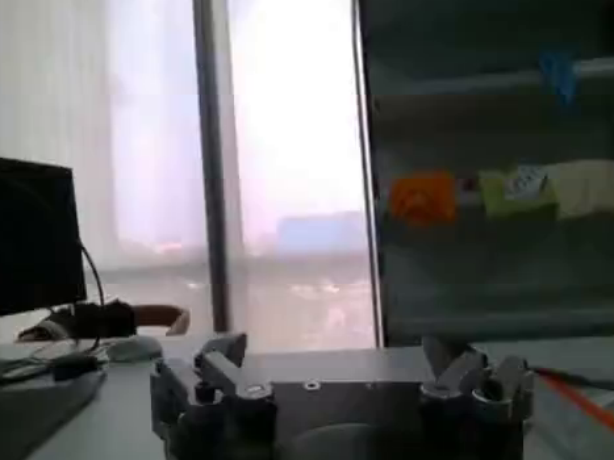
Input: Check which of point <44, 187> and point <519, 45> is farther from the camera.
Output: Point <519, 45>.
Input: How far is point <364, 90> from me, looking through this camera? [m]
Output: 1.189m.
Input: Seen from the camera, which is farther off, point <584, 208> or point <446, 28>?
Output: Point <446, 28>.
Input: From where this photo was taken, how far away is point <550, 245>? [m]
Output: 1.562m.
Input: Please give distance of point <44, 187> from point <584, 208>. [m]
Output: 1.375m.
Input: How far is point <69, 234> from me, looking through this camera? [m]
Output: 1.004m.
